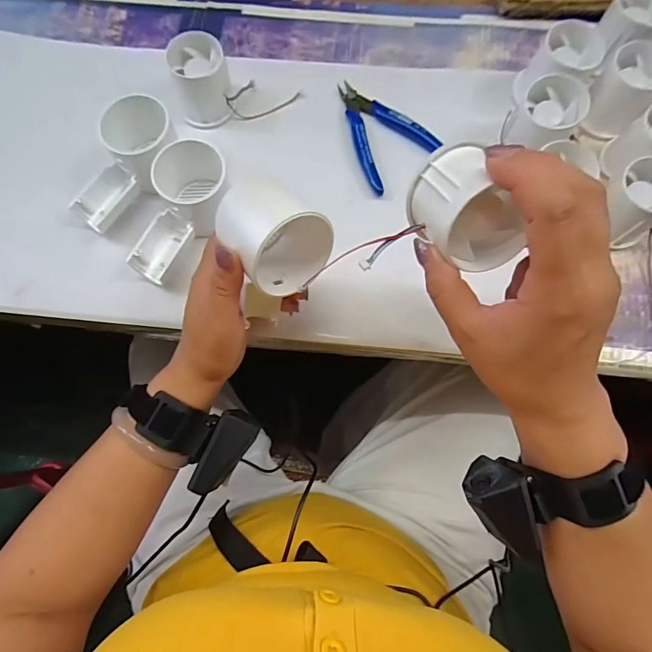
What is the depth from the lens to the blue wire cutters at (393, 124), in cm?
38.3
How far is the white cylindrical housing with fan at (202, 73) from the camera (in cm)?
38.0
